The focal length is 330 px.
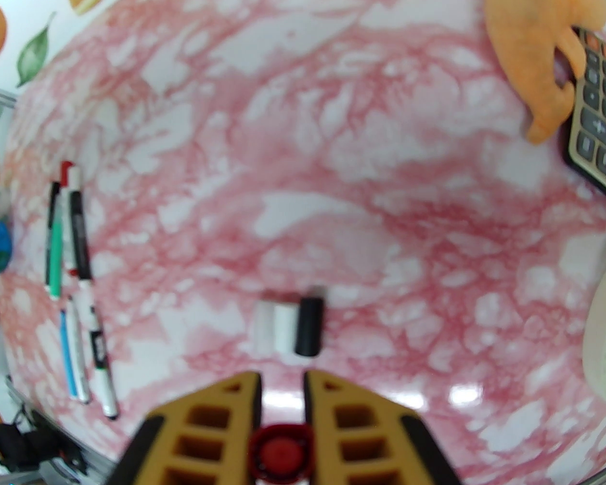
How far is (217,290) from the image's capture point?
231mm

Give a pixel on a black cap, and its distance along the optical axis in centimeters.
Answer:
(308, 325), 19.4 centimeters

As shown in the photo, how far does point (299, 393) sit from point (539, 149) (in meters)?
0.234

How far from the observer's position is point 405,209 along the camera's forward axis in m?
0.191

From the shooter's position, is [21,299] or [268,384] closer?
[268,384]

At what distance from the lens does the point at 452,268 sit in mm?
179

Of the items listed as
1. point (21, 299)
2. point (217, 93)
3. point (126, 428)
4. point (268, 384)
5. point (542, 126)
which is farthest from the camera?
point (21, 299)

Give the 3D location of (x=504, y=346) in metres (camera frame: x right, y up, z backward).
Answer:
(0.129, -0.067, -0.164)

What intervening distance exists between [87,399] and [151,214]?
0.833 ft

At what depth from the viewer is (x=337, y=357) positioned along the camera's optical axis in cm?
20.0

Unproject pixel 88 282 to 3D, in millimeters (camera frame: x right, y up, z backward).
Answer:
(-224, -45, -278)

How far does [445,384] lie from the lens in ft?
0.576

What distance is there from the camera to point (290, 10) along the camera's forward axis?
22.3 centimetres

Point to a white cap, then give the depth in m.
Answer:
(284,327), 0.200 m

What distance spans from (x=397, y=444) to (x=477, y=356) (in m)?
0.153

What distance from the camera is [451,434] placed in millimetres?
170

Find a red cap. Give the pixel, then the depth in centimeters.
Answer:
[282,450], 6.0 centimeters

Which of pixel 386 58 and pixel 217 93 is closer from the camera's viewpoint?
pixel 386 58

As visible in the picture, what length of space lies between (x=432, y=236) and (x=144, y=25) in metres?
0.397

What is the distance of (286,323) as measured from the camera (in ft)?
0.655
